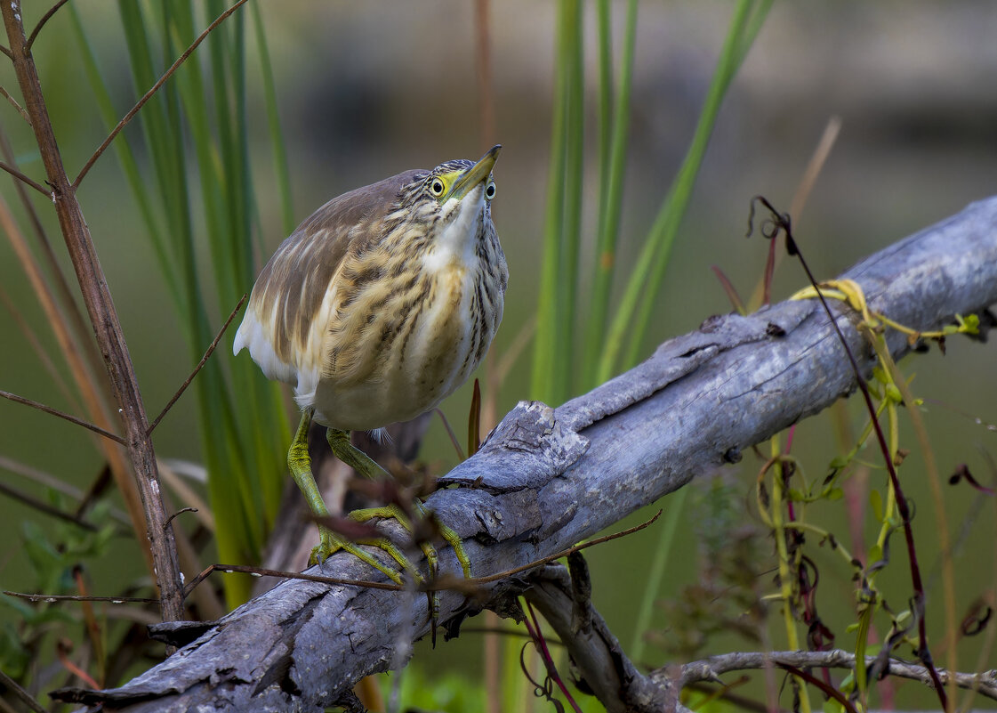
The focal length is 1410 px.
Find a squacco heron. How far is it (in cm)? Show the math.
Pixel: (381, 316)
Endpoints: (312, 562), (441, 164)
Span in pixels = √((441 − 312)² + (562 − 164)²) = 418 px
Real span ≈ 23.4 cm
Depth = focal length × real span ÷ span in pixels = 1410 × 23.4 ÷ 418 = 78.9 cm
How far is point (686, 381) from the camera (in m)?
0.866
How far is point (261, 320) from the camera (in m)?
0.859
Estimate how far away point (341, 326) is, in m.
0.777
